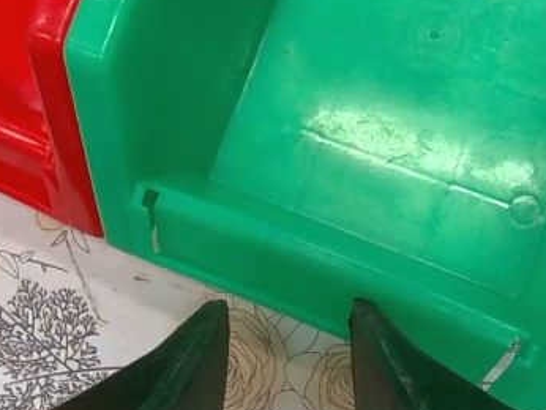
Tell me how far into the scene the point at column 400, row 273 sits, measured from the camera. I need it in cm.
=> 14.5 cm.
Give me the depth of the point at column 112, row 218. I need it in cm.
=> 15.9 cm.
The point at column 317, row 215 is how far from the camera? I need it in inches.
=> 7.4 in.
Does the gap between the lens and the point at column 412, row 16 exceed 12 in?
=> No.
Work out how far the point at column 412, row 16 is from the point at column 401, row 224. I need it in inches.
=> 2.5 in.
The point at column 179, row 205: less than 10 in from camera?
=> Yes.
